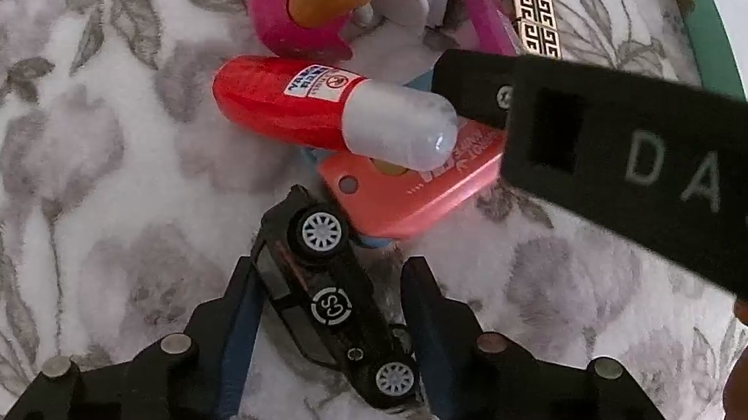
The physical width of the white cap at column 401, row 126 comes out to 0.7 in.
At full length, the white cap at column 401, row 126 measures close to 1.1 in.
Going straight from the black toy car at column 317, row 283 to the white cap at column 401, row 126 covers 1.8 in.
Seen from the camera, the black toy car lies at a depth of 4.0 in.
